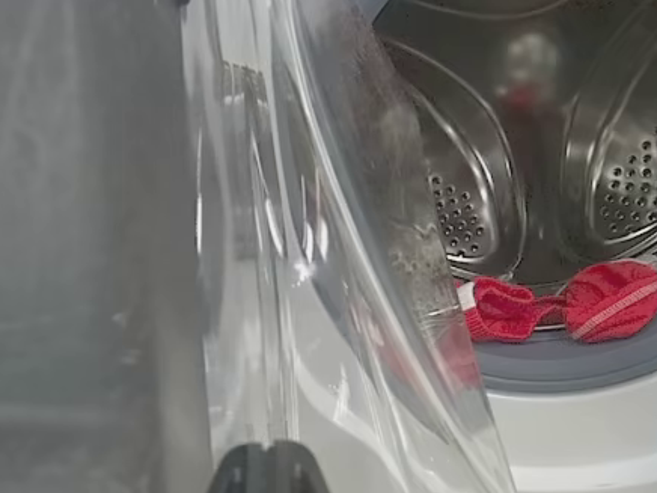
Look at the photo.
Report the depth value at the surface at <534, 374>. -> 554 millimetres.
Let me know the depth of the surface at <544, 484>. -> 566 millimetres.
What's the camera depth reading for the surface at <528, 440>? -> 570 millimetres.
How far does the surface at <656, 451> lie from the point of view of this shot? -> 542 millimetres.
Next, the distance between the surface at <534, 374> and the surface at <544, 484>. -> 92 millimetres.
